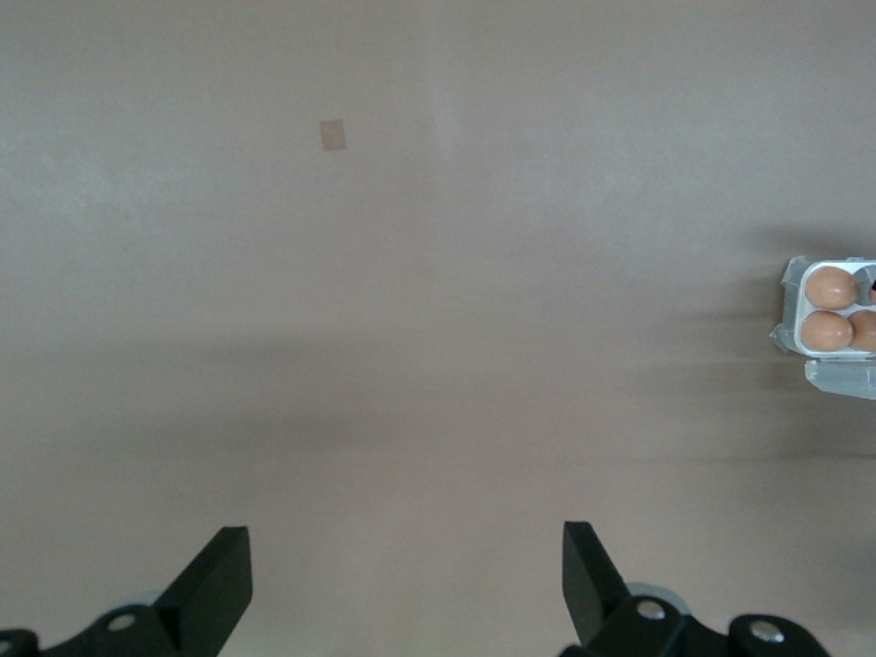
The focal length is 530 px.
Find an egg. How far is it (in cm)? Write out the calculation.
Pixel: (831, 288)
Endpoints: (828, 309), (836, 267)
Span in pixels = sqrt((836 - 828)^2 + (309 - 267)^2) = 43 px
True span: about 4.3 cm
Depth = focal length * true span / span in pixels = 530 * 4.3 / 43 = 53.0 cm
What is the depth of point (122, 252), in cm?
55.9
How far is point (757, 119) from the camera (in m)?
0.540
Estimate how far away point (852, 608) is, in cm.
63.2
